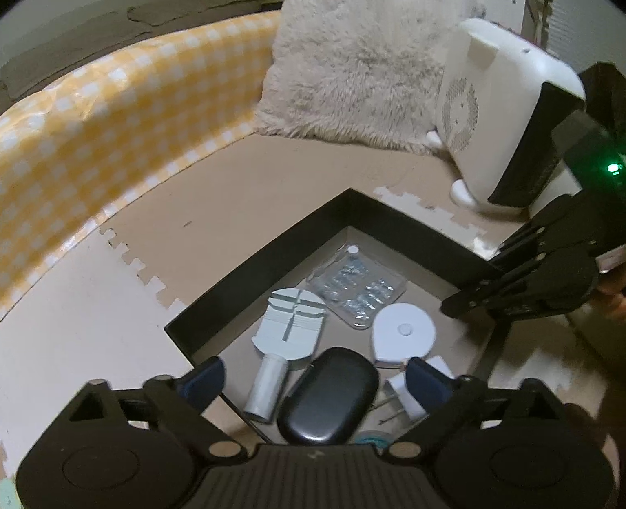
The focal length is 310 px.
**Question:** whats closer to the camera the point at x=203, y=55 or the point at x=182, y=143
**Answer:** The point at x=203, y=55

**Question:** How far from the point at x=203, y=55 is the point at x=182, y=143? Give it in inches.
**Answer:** 5.7 inches

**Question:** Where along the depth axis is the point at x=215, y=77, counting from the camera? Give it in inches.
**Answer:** 15.5 inches

